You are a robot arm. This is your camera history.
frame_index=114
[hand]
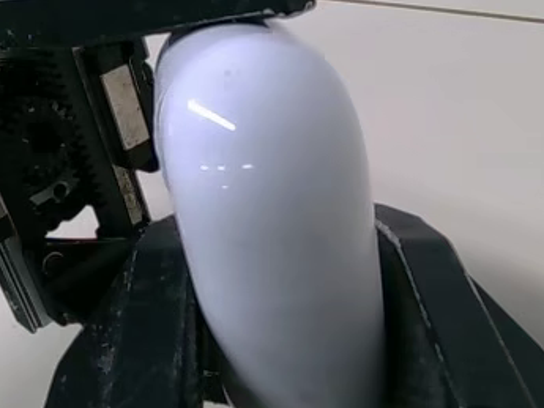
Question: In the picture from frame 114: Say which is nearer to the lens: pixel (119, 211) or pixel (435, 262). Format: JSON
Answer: {"value": "pixel (435, 262)"}

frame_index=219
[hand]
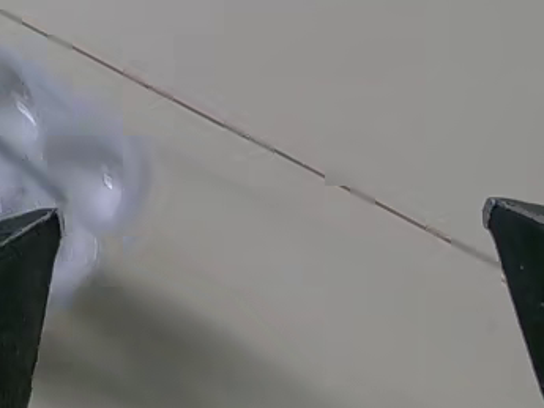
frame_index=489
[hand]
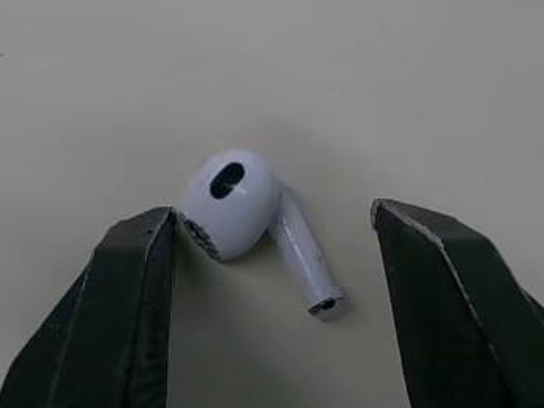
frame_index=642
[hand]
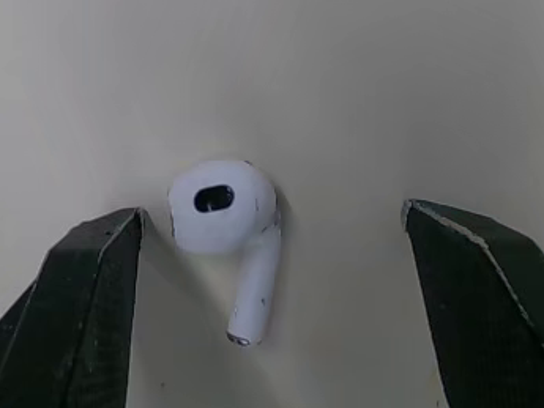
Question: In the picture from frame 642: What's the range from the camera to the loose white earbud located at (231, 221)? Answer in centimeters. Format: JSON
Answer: {"value_cm": 9.3}

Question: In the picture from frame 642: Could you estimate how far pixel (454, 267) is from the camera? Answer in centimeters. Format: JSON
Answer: {"value_cm": 8.6}

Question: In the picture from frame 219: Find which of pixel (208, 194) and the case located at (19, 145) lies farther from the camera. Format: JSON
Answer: {"value": "pixel (208, 194)"}

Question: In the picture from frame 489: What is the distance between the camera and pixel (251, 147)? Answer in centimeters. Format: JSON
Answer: {"value_cm": 10.7}

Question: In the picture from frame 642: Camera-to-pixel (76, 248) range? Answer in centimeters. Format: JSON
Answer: {"value_cm": 7.8}

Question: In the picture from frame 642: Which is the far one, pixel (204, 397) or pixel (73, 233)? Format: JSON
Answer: {"value": "pixel (204, 397)"}

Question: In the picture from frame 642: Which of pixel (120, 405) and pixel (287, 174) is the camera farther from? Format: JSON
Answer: {"value": "pixel (287, 174)"}

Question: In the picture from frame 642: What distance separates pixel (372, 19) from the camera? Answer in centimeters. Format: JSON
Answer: {"value_cm": 9.9}

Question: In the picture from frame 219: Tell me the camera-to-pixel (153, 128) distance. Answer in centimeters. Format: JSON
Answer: {"value_cm": 31.9}

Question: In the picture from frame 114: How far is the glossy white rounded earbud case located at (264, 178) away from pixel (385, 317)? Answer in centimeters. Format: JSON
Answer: {"value_cm": 2.6}

